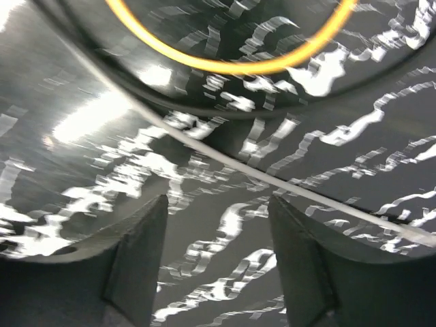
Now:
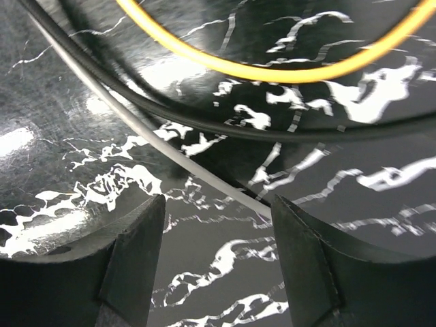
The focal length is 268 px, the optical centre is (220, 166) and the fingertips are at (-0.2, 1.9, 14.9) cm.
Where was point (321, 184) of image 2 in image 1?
[294, 146]
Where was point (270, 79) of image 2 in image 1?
[244, 70]
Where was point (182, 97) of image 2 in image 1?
[179, 92]
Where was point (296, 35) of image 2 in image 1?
[258, 35]
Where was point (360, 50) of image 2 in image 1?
[304, 42]
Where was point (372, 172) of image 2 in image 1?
[330, 131]
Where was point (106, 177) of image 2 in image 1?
[123, 166]
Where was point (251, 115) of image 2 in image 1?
[233, 99]
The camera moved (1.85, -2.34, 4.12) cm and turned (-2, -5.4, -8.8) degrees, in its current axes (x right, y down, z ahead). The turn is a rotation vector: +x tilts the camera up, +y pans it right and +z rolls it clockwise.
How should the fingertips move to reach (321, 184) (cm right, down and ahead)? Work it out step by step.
In image 1: (294, 146)
Lens distortion: small
With the camera's turn undone = (294, 146) rotated by (2, 5.4, 8.8) degrees = (325, 150)
Parallax in y = 150 - 184 = -34 px
Pixels from centre = 150 - 166 = -16 px
Depth = (focal length × move down - pixels from centre × move ahead) / parallax = (268 × (-2.34) - (-16) × 4.12) / (-34) = (-627.12 - (-65.92)) / (-34) = -561.2 / (-34) = 16.5 cm
Right of the camera = (x - centre x) × depth / focal length = (321 - 220) × 16.5 / 268 = 6.2 cm
Down from the camera = (y - centre y) × depth / focal length = (184 - 166) × 16.5 / 268 = 1.1 cm
From the fingertips = (right, down, depth) - fingertips = (6.2, 1.1, 16.5) - (-0.2, 1.9, 14.9) = (6.4, -0.8, 1.6) cm
Between the fingers? no
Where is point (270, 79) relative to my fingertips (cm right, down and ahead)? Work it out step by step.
In image 1: (244, 70)
Lens distortion: small
With the camera's turn undone = (244, 70) rotated by (2, 5.4, 8.8) degrees = (286, 65)
Parallax in x = 286 - 270 = 16 px
Pixels from centre = 286 - 220 = 66 px
Depth = (focal length × move right - pixels from centre × move ahead) / parallax = (268 × 1.85 - 66 × 4.12) / 16 = (495.8 - 271.92) / 16 = 223.88 / 16 = 14.0 cm
Right of the camera = (x - centre x) × depth / focal length = (270 - 220) × 14.0 / 268 = 2.6 cm
Down from the camera = (y - centre y) × depth / focal length = (79 - 166) × 14.0 / 268 = -4.5 cm
From the fingertips = (right, down, depth) - fingertips = (2.6, -4.5, 14.0) - (-0.2, 1.9, 14.9) = (2.8, -6.4, -0.9) cm
Between the fingers? no
